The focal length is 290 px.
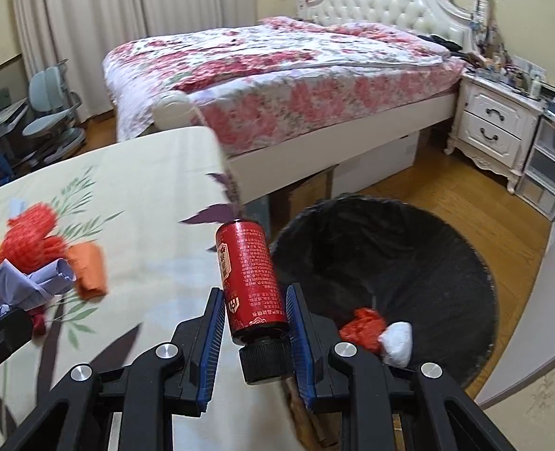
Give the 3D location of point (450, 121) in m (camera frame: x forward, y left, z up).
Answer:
(1.549, -1.145, 0.667)

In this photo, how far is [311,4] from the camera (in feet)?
7.246

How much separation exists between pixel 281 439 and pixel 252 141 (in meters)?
0.726

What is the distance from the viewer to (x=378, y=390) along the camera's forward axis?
0.061 meters

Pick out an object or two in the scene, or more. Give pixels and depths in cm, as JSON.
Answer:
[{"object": "red wrapper", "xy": [361, 325], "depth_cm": 31.4}, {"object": "red can", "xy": [251, 281], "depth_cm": 10.9}, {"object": "black bin", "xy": [429, 257], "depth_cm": 34.3}, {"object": "white wad", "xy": [397, 343], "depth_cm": 28.3}]

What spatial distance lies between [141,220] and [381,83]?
0.994 m

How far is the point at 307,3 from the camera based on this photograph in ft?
7.375

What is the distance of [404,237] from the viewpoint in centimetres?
37.0

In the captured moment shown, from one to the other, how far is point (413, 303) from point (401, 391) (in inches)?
12.22

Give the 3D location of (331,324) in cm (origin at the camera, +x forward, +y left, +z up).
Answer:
(9.2, -1.9, -3.3)

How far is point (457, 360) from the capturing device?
22.9 cm

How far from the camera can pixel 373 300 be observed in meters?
0.376

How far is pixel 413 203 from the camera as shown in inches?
48.98

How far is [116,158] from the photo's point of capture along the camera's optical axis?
0.346 m

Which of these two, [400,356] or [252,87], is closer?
[400,356]

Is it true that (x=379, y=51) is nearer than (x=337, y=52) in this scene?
No

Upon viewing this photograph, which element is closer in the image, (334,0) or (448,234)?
(448,234)

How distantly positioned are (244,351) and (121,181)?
283 millimetres
